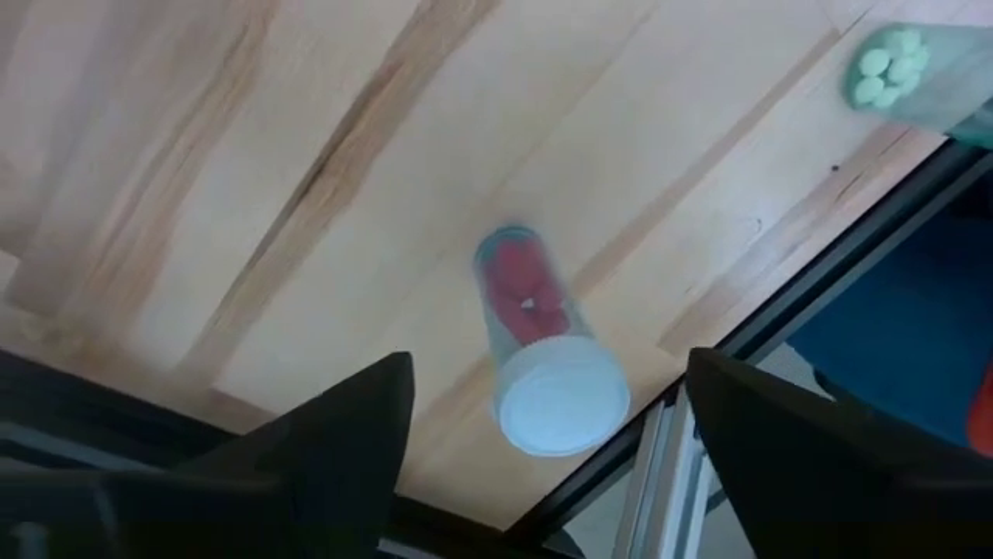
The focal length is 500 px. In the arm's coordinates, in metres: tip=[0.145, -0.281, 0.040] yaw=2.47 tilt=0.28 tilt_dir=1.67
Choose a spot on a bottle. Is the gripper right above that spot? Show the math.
Bottle: at (534, 345)
Going straight down, the gripper lands at: (547, 372)
Offset right in the picture ≈ -0.004 m
Offset up in the picture ≈ 0.011 m
Picture right, in the arm's axes = (cos(yaw), sin(yaw)) = (cos(2.47), sin(2.47)) = (-0.783, 0.622)
Picture up, in the arm's axes = (-sin(yaw), cos(yaw)) = (-0.622, -0.783)
Move = offset right · picture right + offset up · picture up = -0.004 · (-0.783, 0.622) + 0.011 · (-0.622, -0.783) = (-0.004, -0.011) m
New position = tip + move = (0.145, -0.281) + (-0.004, -0.011) = (0.141, -0.292) m
Distance to move = √((-0.004)² + (-0.011)²) = 0.012 m
Lined up (within 0.02 m)? 0.012 < 0.02, so yes
